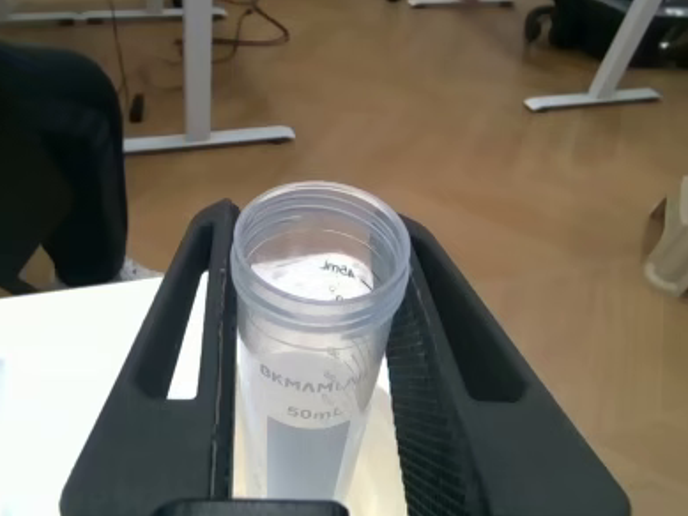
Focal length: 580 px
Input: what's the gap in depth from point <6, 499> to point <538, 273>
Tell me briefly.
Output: About 1.28 metres further away.
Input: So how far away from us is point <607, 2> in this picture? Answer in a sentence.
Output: Point <607, 2> sits about 2.28 metres away.
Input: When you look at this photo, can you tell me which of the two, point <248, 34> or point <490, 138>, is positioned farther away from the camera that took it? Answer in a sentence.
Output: I think point <248, 34>.
